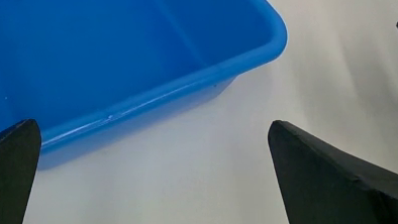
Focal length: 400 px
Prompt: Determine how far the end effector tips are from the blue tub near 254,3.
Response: Around 29.3 cm to the blue tub near 254,3.

